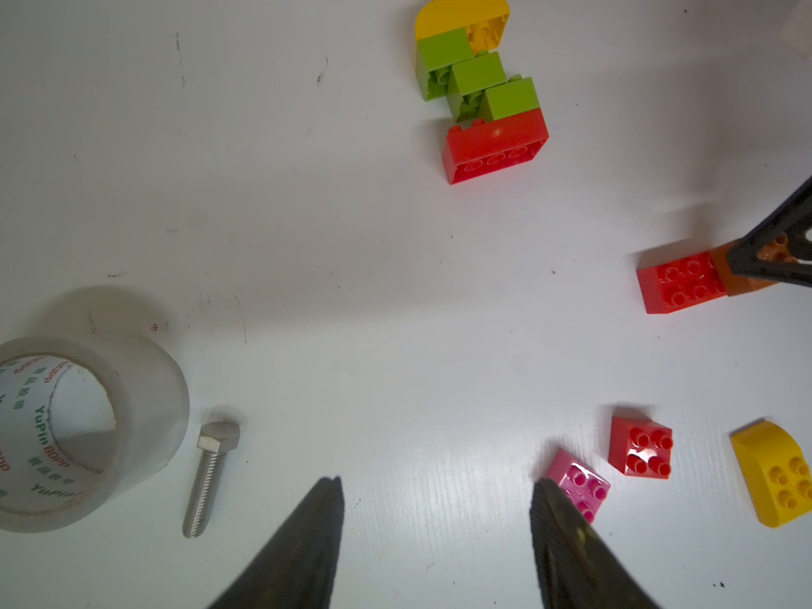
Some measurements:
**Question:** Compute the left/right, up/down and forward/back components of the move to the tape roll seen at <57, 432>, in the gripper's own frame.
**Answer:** Move 0.247 m to the left, 0.081 m down and 0.099 m forward.

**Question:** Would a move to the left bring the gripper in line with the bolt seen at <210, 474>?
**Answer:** Yes.

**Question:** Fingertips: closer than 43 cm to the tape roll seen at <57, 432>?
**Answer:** Yes.

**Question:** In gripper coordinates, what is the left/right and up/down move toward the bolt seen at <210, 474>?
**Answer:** In the gripper's frame, pointing the fingers straight at the bolt seen at <210, 474> calls for a shift of 0.142 m to the left and 0.097 m down.

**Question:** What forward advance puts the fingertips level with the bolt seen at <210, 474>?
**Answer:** Close to 0.082 m.

